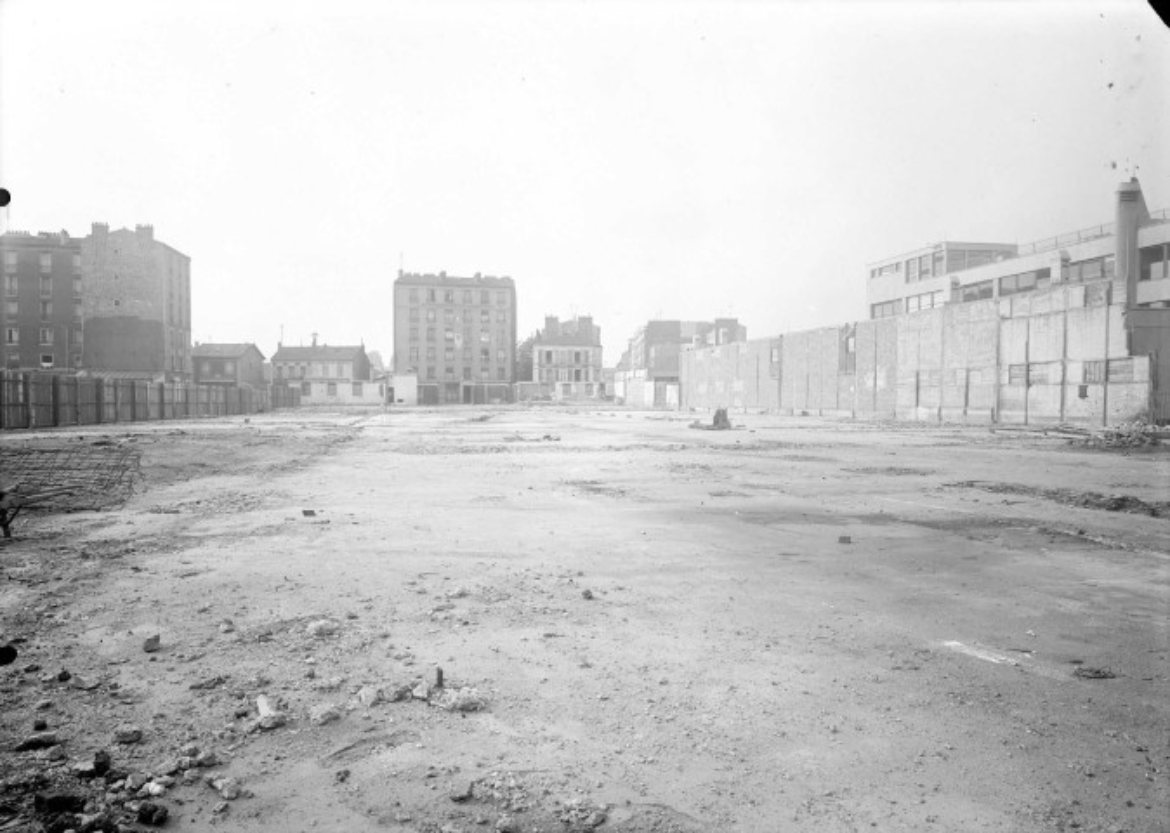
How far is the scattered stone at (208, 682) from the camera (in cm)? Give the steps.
Endpoints: (188, 688), (227, 678)
Real span ≈ 22.5 cm
Apparent span = √((227 - 188)² + (688 - 678)²) = 40 px
Focal length ≈ 750 px
Depth = focal length × real span / apparent span = 750 × 22.5 / 40 = 421.9 cm
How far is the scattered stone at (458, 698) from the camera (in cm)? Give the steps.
Endpoints: (430, 701), (485, 701)
Real span ≈ 29.1 cm
Apparent span = 485 - 430 = 55 px
Depth = focal length × real span / apparent span = 750 × 29.1 / 55 = 396.8 cm
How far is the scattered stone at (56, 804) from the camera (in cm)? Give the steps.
Endpoints: (31, 805), (86, 801)
Real span ≈ 22.0 cm
Apparent span = √((86 - 31)² + (805 - 801)²) = 55 px
Depth = focal length × real span / apparent span = 750 × 22.0 / 55 = 300.0 cm
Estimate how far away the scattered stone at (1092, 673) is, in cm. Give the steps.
Endpoints: (1073, 672), (1116, 675)
Real span ≈ 25.6 cm
Apparent span = √((1116 - 1073)² + (675 - 672)²) = 43 px
Depth = focal length × real span / apparent span = 750 × 25.6 / 43 = 446.5 cm
